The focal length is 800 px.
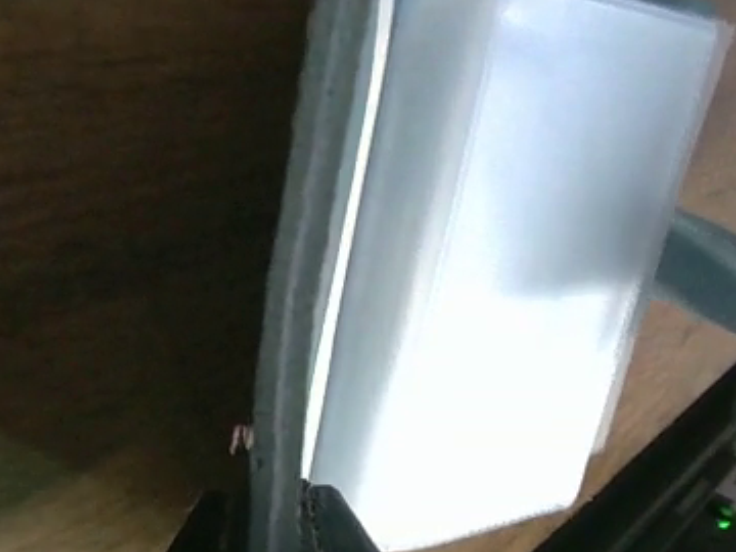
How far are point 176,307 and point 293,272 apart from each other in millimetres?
29

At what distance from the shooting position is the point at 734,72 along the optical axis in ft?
0.804

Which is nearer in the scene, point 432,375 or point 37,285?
point 37,285

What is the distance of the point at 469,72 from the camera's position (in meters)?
0.114

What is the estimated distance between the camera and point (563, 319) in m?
0.149

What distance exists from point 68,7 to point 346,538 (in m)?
0.060

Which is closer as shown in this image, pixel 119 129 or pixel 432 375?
pixel 119 129

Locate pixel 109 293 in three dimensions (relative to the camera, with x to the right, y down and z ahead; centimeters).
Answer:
(-3.2, 0.2, 9.6)

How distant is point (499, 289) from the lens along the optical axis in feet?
0.442

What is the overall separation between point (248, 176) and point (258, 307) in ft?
0.069

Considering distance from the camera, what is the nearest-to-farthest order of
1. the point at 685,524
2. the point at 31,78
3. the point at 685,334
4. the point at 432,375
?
1. the point at 31,78
2. the point at 432,375
3. the point at 685,334
4. the point at 685,524

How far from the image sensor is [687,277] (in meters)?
0.168

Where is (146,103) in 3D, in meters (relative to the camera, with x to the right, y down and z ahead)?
(-0.026, -0.020, 0.090)

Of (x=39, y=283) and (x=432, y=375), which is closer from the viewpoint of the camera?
(x=39, y=283)

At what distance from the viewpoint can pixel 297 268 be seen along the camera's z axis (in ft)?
0.271

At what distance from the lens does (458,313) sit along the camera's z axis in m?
0.131

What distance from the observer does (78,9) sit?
7.9 centimetres

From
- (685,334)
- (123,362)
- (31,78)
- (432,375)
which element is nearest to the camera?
(31,78)

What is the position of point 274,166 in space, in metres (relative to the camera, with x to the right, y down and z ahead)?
(-0.013, -0.015, 0.110)

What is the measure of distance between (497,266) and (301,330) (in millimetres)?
57

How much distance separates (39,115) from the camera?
0.080 meters

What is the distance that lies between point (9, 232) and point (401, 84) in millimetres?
58

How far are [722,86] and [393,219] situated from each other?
0.536 ft
